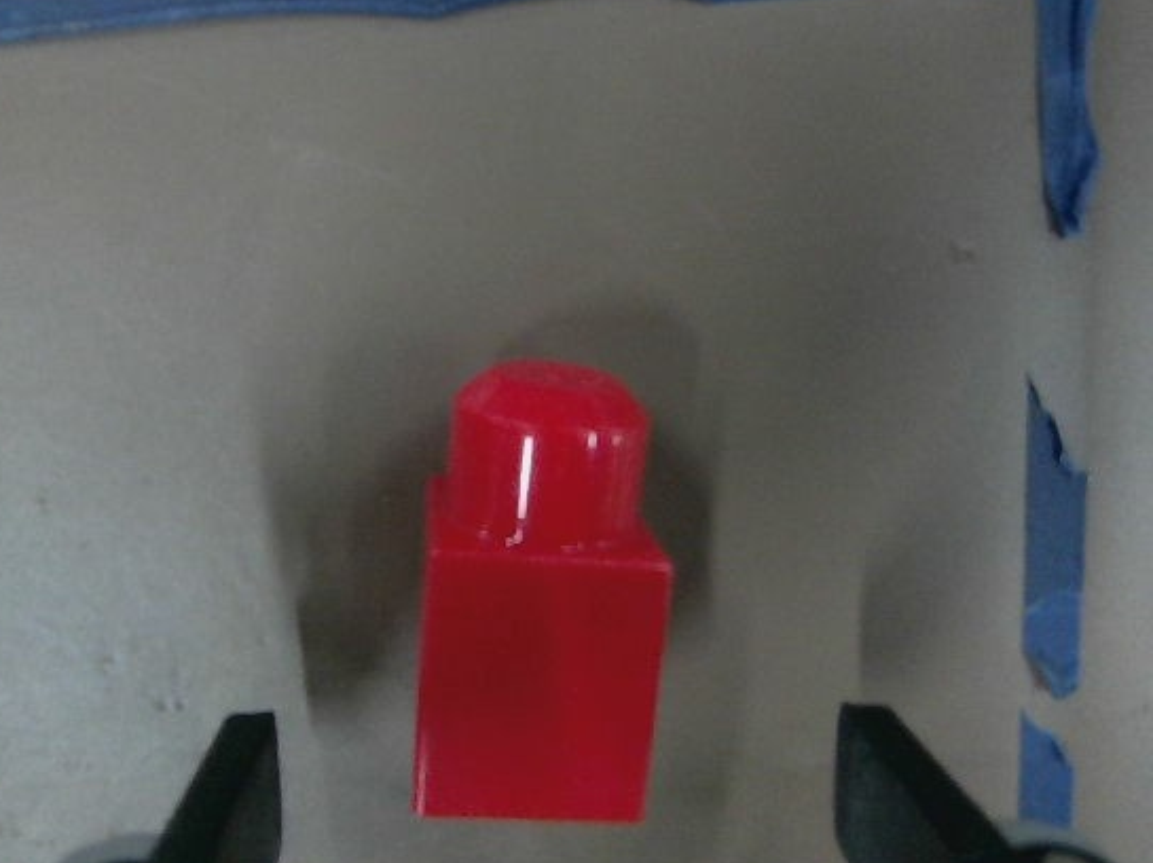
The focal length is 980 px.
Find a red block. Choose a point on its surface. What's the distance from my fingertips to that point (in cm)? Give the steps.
Where the fingertips would meet: pixel (552, 737), depth ≈ 16.0 cm
Red block: pixel (548, 578), depth ≈ 12.3 cm
Ahead = object depth - fingertip depth = 12.3 - 16.0 = -3.7 cm
Right of the fingertips ≈ -0.3 cm
Down from the fingertips ≈ -3.3 cm
Straight-line distance = sqrt(ahead^2 + right^2 + down^2) = sqrt((-3.7)^2 + (-0.3)^2 + (-3.3)^2) = 5.0 cm
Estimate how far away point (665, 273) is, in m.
0.147
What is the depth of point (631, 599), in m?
0.124
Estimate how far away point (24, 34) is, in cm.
13.4
